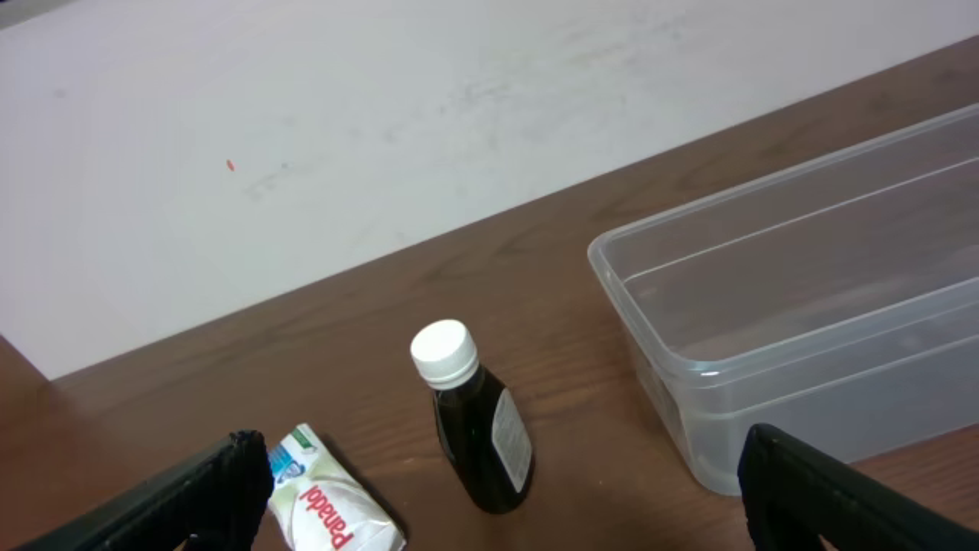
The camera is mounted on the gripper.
Q: If the image were flipped left-to-right, on which side of the dark bottle at 484,438 would the white packet at 331,518 be, left or right?
A: right
Q: Starting at the white packet at 331,518 and applying the offset to the dark bottle at 484,438 twice, on which side of the dark bottle at 484,438 do you land, right or left?
A: right
